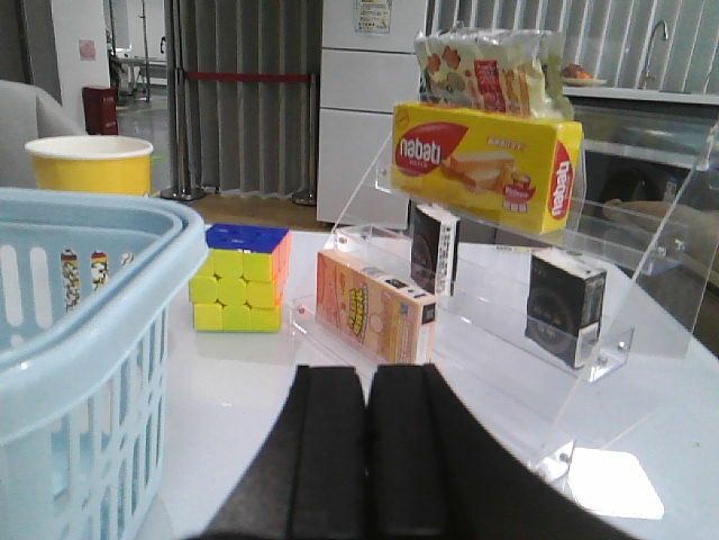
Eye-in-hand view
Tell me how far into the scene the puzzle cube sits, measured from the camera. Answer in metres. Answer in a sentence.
The camera sees the puzzle cube at a depth of 0.564 m.
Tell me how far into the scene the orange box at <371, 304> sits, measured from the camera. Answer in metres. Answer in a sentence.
The camera sees the orange box at <371, 304> at a depth of 0.521 m.
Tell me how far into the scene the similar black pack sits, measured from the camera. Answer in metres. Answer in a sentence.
The camera sees the similar black pack at a depth of 0.499 m.
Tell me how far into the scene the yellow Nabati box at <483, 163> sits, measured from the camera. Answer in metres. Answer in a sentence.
The camera sees the yellow Nabati box at <483, 163> at a depth of 0.504 m.
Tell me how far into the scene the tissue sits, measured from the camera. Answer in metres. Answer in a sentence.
The camera sees the tissue at a depth of 0.396 m.
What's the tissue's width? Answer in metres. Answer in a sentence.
The true width of the tissue is 0.053 m.
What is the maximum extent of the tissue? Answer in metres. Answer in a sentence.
Measured along its longest side, the tissue is about 0.078 m.
